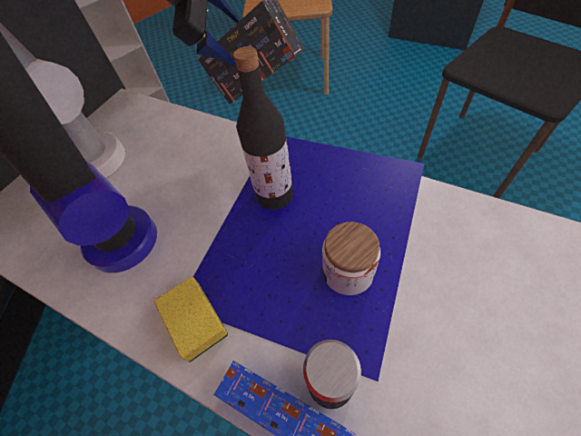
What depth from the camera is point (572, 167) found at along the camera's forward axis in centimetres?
150.5

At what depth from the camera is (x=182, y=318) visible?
511mm

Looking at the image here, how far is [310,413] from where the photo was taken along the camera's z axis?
424mm

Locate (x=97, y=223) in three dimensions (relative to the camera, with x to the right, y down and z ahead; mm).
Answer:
(-300, 9, 513)

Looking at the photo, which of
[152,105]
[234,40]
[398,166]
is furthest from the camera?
[152,105]

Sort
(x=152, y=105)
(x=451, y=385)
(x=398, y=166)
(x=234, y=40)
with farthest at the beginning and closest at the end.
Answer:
1. (x=152, y=105)
2. (x=398, y=166)
3. (x=234, y=40)
4. (x=451, y=385)

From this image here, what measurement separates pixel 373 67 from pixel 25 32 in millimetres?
1816

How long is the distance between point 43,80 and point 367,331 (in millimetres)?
689

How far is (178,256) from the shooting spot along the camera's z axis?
617mm

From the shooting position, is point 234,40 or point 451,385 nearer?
point 451,385

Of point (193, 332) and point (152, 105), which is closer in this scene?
point (193, 332)

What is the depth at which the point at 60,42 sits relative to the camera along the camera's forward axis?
0.758 metres

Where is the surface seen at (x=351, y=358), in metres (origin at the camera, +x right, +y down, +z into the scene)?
(0.071, 0.162, 0.379)

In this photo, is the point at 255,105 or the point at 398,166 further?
the point at 398,166

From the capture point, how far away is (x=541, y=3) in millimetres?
1219

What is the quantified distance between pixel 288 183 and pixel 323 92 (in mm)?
1525

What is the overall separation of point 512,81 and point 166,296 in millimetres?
1330

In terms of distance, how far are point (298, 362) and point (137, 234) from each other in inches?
14.46

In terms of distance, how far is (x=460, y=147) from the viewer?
1630 millimetres

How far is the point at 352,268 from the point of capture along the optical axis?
18.28 inches

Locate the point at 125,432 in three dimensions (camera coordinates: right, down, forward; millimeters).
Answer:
(-541, 705, 1082)

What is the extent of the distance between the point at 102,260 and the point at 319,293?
38.9cm

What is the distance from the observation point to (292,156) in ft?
2.392
